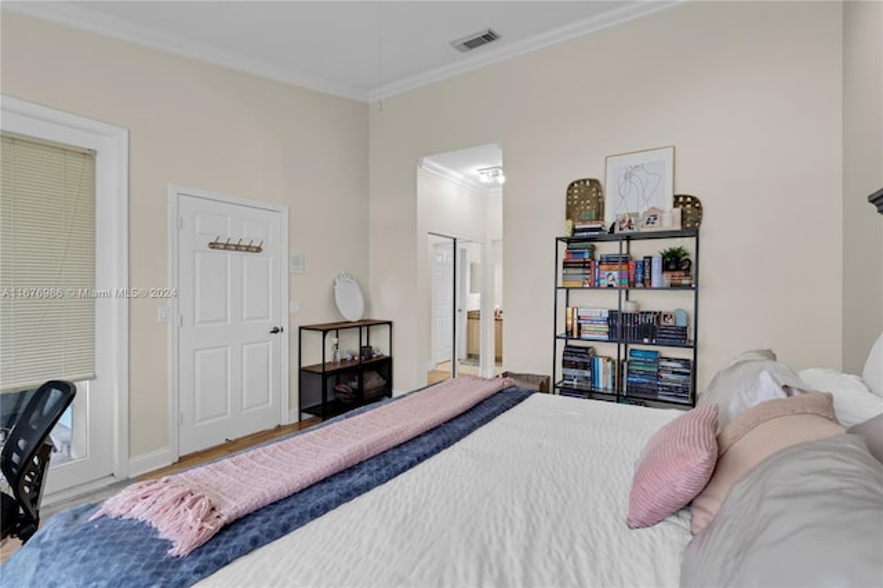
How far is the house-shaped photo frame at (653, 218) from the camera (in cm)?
299.0
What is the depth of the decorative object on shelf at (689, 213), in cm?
296.1
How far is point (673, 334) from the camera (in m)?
2.913
